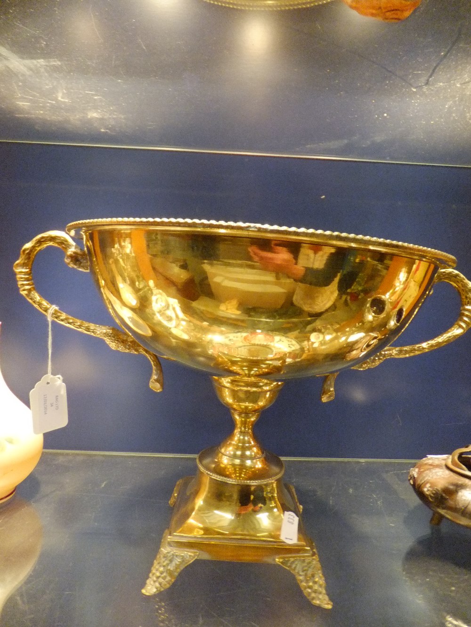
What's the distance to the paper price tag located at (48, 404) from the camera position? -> 44.5 centimetres.
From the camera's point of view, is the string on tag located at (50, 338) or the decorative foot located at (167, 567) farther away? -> The string on tag.
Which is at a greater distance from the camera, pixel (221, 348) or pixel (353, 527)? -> Pixel (353, 527).
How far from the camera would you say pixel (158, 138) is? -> 53.5 centimetres.
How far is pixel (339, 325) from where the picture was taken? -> 35.1 centimetres.
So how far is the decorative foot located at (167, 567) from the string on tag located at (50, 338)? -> 21.6 centimetres.
